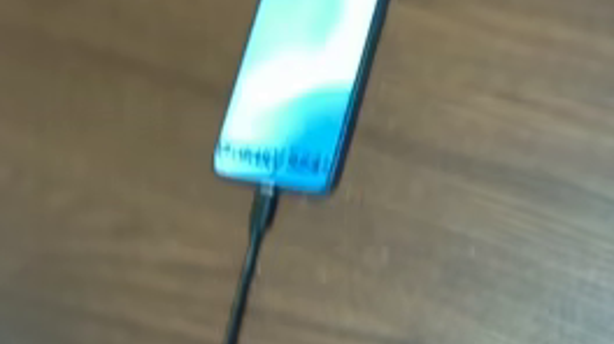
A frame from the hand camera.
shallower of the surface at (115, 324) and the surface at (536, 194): The surface at (536, 194).
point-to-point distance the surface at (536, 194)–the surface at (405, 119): 3.0 in.
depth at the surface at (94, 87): 19.0 in.
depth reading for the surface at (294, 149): 15.5 in.
